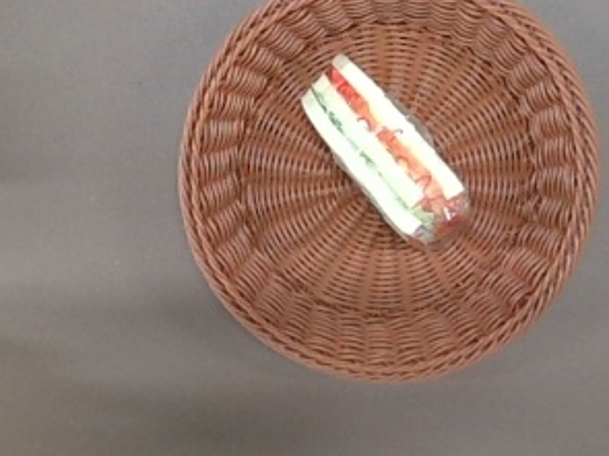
Operator: what is distance of pixel <360, 85> to the camera
[cm]
Robot: about 54.8 cm
Operator: Where along the depth axis is pixel <579, 56>, counting from the camera? [cm]
Robot: about 59.6 cm
Operator: What's the spatial distance between pixel <60, 223> and pixel <440, 50>? [cm]
Robot: about 32.2 cm
Operator: How far off is pixel <527, 23> from pixel <407, 411>? [cm]
Robot: about 31.2 cm
Operator: 80 cm — is pixel <391, 87> closer than that to the camera?
Robot: yes
Operator: Which is further off, pixel <527, 23> or pixel <60, 223>?
Robot: pixel <60, 223>
Operator: Check whether the distance from the camera to pixel <440, 50> is below 33 cm.
Robot: no
Operator: How far off is pixel <407, 411> from whoever took this picture? [cm]
Robot: about 64.5 cm
